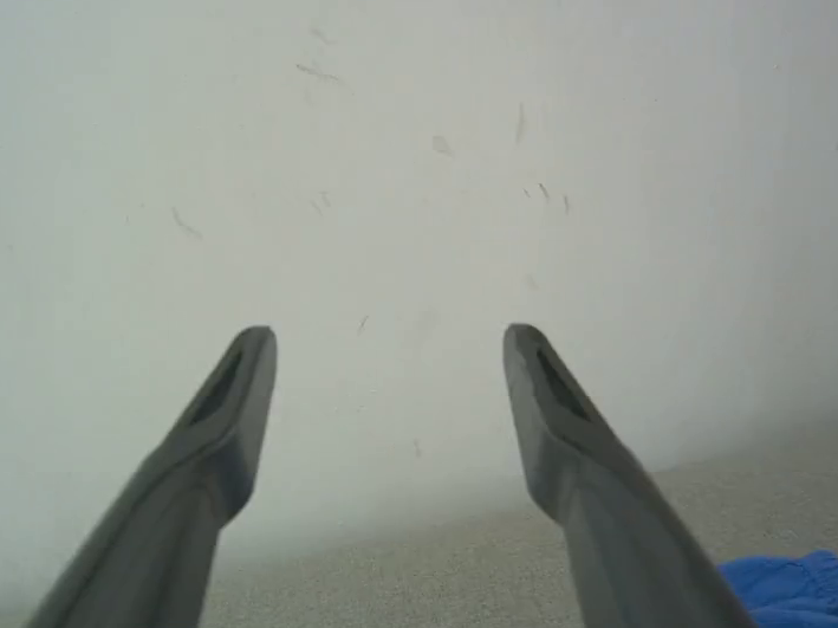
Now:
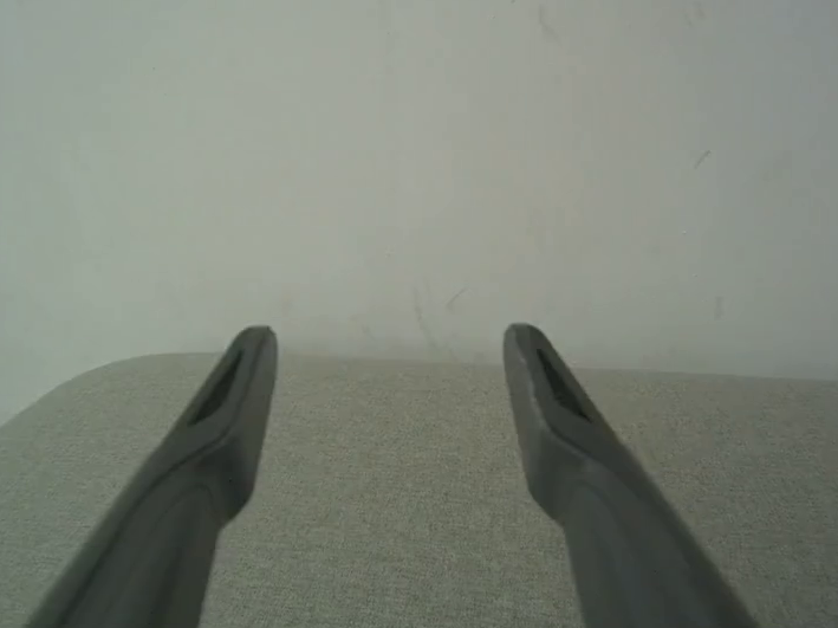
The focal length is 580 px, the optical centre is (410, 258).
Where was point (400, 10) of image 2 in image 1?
[58, 221]
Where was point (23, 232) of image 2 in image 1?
out of view
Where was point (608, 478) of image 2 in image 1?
on the gripper
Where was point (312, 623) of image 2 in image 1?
out of view
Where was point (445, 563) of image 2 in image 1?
out of view
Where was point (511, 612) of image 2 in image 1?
out of view
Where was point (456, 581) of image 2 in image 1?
out of view
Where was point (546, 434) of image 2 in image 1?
on the gripper
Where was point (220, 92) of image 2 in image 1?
out of view
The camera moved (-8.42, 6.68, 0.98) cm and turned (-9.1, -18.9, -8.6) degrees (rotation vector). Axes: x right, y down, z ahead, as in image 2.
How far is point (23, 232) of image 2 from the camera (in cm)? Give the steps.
Same point in image 1: out of view, so can't triangulate
Depth ≈ 61.1 cm
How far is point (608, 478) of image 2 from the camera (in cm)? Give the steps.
Same point in image 1: it moves with the camera, so can't triangulate
Depth ≈ 6.8 cm
